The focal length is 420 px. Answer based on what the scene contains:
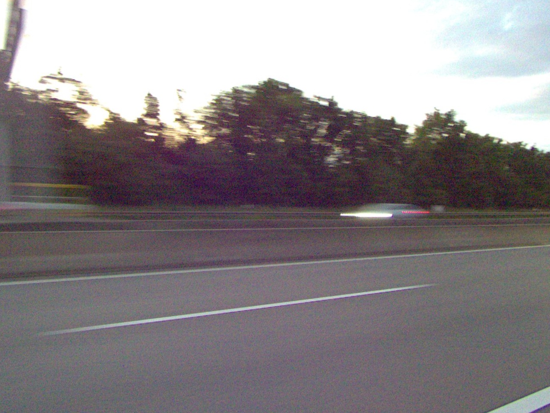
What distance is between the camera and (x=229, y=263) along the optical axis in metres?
10.6

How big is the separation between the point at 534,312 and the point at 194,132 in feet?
133

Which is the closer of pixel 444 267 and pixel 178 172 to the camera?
pixel 444 267

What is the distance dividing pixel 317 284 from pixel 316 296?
1.13 m

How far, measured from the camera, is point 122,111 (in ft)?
131

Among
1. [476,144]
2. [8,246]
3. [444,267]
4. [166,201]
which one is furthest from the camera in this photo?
[476,144]

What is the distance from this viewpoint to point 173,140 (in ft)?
150

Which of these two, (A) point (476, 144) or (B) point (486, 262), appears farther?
(A) point (476, 144)

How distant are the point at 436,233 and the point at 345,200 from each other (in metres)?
36.5

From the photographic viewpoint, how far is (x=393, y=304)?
6.74 m

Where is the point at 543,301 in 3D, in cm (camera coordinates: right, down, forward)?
(441, 150, 741)

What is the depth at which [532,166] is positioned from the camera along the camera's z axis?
80589mm

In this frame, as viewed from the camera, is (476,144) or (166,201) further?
(476,144)

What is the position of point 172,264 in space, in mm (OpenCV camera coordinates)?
(-2402, 1311, 9638)

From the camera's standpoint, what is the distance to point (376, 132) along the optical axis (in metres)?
56.0

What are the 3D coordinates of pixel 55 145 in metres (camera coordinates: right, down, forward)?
(-16.66, -4.44, 30.31)

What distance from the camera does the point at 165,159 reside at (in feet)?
135

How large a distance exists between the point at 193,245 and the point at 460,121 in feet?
213

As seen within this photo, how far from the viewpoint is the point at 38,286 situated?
7121 mm

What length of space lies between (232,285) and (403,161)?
53.5m

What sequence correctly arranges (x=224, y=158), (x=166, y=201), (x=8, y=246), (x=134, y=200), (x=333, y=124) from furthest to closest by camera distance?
(x=333, y=124) → (x=224, y=158) → (x=166, y=201) → (x=134, y=200) → (x=8, y=246)

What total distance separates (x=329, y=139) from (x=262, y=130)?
7964 millimetres

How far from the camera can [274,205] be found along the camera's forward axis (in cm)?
4131
